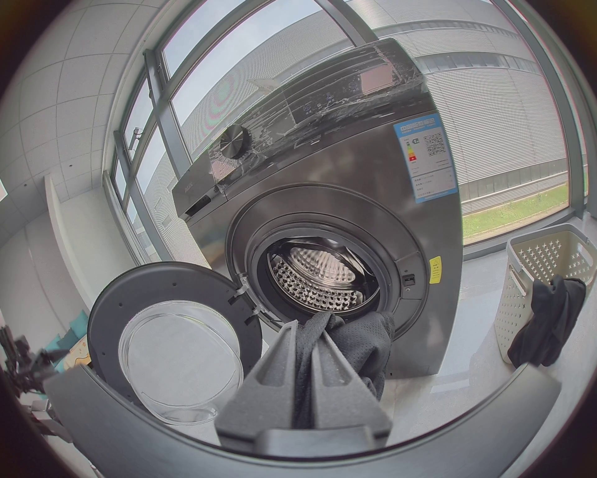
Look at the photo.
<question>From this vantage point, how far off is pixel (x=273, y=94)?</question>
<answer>19.5 cm</answer>
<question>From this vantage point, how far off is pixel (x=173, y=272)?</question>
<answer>29.3 cm</answer>
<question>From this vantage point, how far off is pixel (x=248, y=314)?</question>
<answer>39.8 cm</answer>
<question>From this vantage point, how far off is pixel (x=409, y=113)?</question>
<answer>14.5 cm</answer>
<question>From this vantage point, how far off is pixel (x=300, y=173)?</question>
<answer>23.3 cm</answer>
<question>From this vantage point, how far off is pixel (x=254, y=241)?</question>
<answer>33.9 cm</answer>
